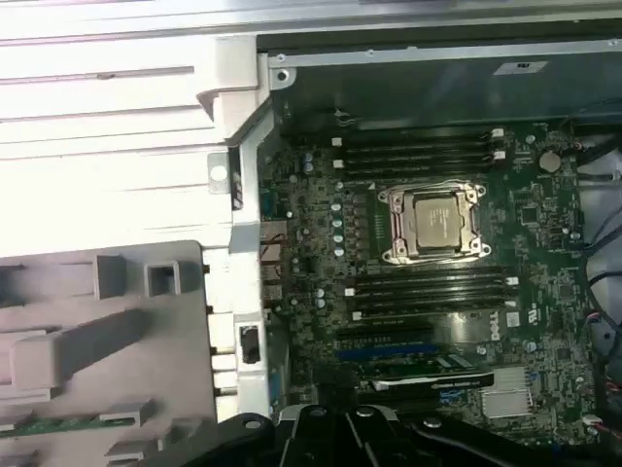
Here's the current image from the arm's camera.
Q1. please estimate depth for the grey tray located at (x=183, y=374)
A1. 36.2 centimetres.

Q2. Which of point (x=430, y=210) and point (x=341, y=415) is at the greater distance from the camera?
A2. Point (x=430, y=210).

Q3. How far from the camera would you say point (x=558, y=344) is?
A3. 35.8 centimetres.

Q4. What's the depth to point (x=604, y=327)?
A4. 35.7 centimetres.

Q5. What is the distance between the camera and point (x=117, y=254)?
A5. 36.8 centimetres.

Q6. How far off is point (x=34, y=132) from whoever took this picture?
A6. 37.4 centimetres.

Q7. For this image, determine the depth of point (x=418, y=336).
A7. 35.5 centimetres.

